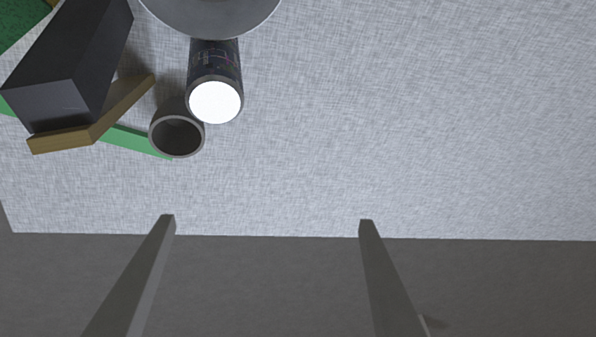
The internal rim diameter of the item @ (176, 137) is 5.8 centimetres.
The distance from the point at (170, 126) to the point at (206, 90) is 19.1 centimetres.
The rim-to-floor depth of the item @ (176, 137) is 5.0 centimetres.
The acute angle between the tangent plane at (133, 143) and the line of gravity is 90 deg.
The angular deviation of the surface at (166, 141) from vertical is 7 deg.
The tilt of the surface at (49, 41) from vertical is 0 deg.
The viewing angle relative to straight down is 44 deg.
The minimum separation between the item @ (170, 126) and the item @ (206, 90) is 5.2 centimetres.
